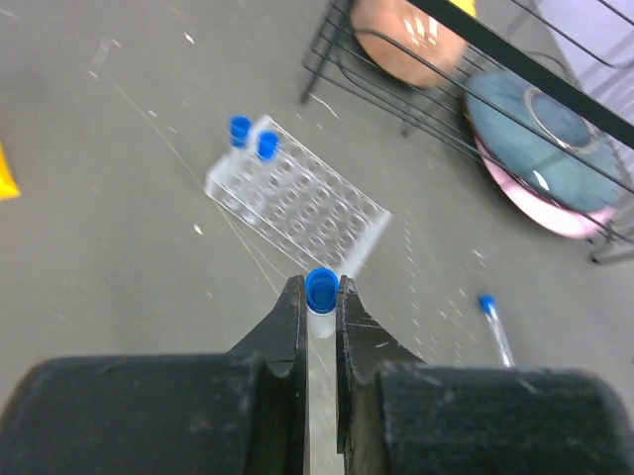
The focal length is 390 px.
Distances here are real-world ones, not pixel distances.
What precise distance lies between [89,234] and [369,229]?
210 millimetres

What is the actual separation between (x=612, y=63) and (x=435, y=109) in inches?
12.86

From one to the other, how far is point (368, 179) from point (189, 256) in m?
0.181

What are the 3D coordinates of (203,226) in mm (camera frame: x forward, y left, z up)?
(304, 93, 9)

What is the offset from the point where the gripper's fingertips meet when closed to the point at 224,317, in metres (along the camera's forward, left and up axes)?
(0.139, 0.074, -0.040)

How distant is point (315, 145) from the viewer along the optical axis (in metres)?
0.366

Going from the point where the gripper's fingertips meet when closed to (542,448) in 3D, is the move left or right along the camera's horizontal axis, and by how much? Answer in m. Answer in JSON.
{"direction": "right", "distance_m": 0.016}

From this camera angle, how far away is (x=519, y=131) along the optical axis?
38.7 centimetres

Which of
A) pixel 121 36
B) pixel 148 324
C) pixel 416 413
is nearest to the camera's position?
pixel 416 413

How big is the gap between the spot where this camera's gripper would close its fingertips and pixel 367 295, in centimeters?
19.3

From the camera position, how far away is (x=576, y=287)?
43.2 cm

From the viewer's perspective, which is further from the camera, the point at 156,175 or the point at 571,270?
the point at 571,270

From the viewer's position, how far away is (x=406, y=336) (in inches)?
13.25

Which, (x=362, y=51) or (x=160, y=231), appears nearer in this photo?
(x=160, y=231)

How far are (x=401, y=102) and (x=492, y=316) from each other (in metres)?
0.243

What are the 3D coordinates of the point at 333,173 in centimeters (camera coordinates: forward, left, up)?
(35.3, -1.0, 5.9)

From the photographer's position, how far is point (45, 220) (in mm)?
266

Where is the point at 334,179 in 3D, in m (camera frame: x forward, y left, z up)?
(0.329, -0.010, 0.050)

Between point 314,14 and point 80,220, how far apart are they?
1.050ft

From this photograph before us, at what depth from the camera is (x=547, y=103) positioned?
426mm

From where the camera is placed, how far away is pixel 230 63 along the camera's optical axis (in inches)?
14.23

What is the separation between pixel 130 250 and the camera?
11.01 inches

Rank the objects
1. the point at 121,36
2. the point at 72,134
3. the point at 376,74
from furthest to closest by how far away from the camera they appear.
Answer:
the point at 376,74, the point at 121,36, the point at 72,134

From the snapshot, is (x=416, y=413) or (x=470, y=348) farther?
(x=470, y=348)

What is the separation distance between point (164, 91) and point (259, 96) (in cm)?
8.2

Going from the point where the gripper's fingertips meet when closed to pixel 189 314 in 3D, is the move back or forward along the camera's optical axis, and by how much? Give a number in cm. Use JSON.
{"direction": "forward", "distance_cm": 13.1}

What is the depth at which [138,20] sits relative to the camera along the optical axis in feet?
1.119
